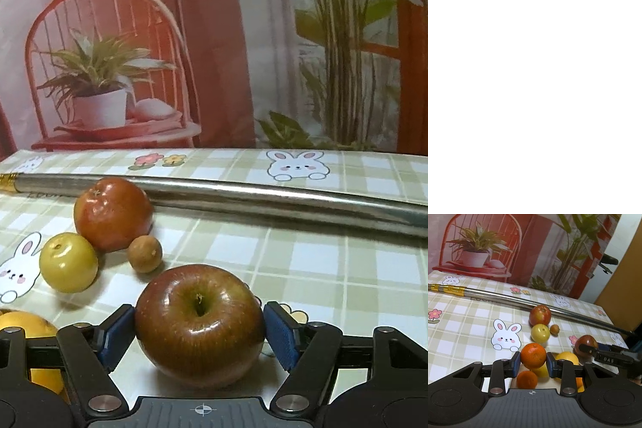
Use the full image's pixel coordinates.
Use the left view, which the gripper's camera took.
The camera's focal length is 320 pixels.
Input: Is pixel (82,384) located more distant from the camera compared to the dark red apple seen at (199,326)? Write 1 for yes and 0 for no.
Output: 0
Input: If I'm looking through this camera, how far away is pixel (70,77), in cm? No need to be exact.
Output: 65
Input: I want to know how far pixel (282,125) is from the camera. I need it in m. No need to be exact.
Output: 0.62
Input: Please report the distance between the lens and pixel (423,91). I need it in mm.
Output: 490
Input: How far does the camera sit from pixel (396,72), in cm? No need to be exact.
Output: 49
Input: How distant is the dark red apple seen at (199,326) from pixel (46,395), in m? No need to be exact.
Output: 0.07
